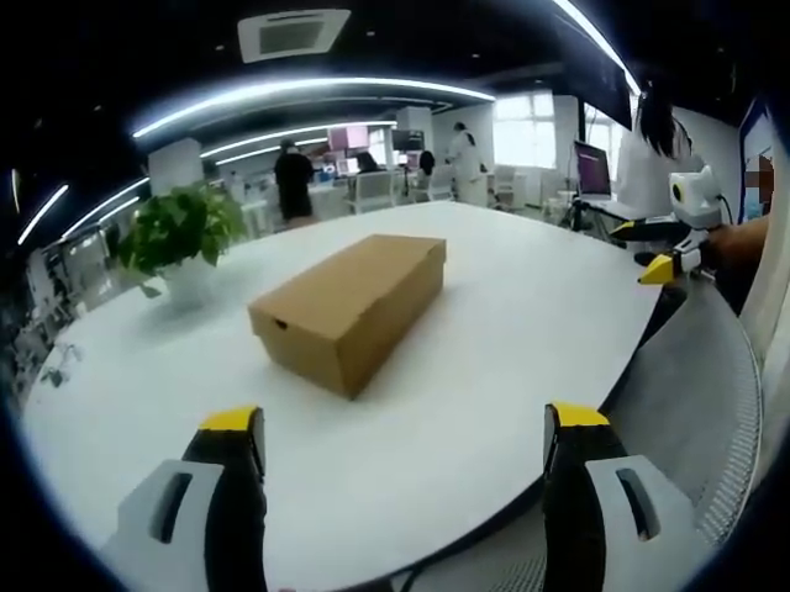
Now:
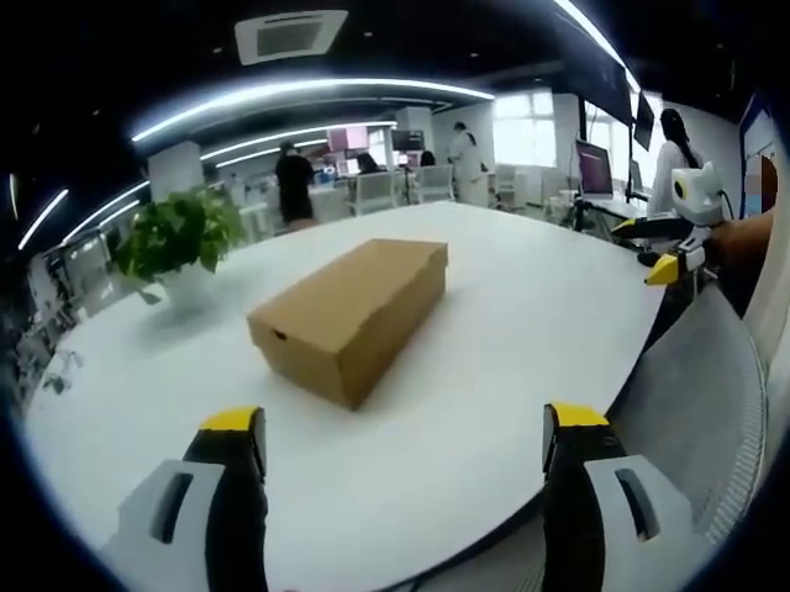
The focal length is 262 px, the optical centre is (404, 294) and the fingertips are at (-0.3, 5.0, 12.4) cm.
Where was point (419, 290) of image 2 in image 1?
[417, 283]
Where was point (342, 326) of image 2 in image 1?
[341, 315]
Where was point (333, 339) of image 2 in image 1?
[333, 327]
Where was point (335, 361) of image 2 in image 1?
[334, 349]
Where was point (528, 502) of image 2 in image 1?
[525, 491]
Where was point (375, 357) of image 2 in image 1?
[374, 347]
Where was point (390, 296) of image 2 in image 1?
[389, 287]
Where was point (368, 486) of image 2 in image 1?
[366, 475]
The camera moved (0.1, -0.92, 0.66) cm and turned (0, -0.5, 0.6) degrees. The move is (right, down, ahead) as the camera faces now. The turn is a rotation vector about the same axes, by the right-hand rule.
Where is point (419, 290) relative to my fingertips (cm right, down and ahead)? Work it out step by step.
In image 1: (417, 283)
Lens distortion: small
Corrected for the turn = (417, 283) rotated by (0, 0.5, -0.6) degrees = (419, 283)
Disparity in y = 283 - 290 = -7 px, too small to triangulate
Estimated depth: about 36.3 cm
Right of the camera = (x - centre x) * depth / focal length = (419 - 404) * 36.3 / 262 = 2.1 cm
Down from the camera = (y - centre y) * depth / focal length = (290 - 294) * 36.3 / 262 = -0.6 cm
From the fingertips = (right, down, depth) - fingertips = (2.1, -0.6, 36.3) - (-0.3, 5.0, 12.4) = (2.4, -5.6, 23.9) cm
Between the fingers? no
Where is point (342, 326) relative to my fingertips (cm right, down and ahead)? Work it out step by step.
In image 1: (341, 315)
Lens distortion: small
Corrected for the turn = (341, 315) rotated by (0, 0.5, -0.6) degrees = (344, 316)
Disparity in y = 316 - 326 = -10 px
Pixels from centre = 316 - 294 = 22 px
Depth = (focal length * move down - pixels from centre * move ahead) / disparity = (262 * (-0.92) - 22 * 0.66) / (-10) = (-241.04 - 14.52) / (-10) = -255.56 / (-10) = 25.6 cm
Right of the camera: about -6.2 cm
Down from the camera: about 3.2 cm
From the fingertips = (right, down, depth) - fingertips = (-6.2, 3.2, 25.6) - (-0.3, 5.0, 12.4) = (-5.9, -1.8, 13.2) cm
Between the fingers? no
